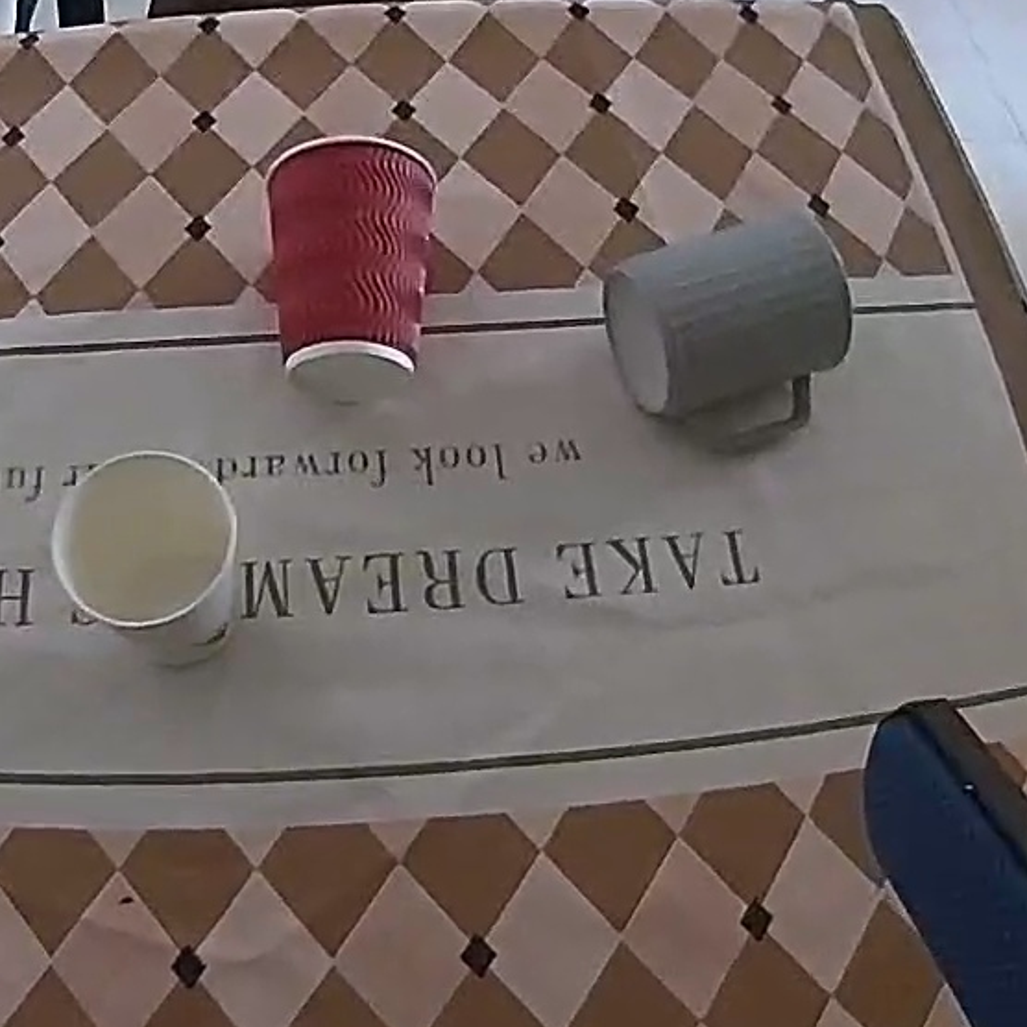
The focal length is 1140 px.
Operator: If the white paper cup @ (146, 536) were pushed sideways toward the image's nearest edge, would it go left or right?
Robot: left
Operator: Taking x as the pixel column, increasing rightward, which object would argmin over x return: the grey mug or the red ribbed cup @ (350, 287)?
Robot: the red ribbed cup
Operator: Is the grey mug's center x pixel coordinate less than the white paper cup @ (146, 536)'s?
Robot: no
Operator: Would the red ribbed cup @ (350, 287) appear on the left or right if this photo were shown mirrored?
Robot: right
